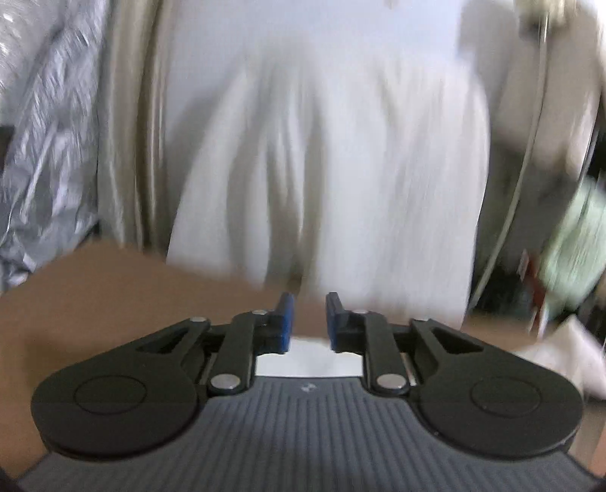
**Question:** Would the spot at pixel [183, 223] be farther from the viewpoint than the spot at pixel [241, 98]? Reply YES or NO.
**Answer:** YES.

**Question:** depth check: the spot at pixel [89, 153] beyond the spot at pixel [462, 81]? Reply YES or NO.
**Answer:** YES.

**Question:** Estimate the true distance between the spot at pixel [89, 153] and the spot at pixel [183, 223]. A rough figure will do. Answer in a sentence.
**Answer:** Taking depth into account, the spot at pixel [89, 153] and the spot at pixel [183, 223] are 0.49 m apart.

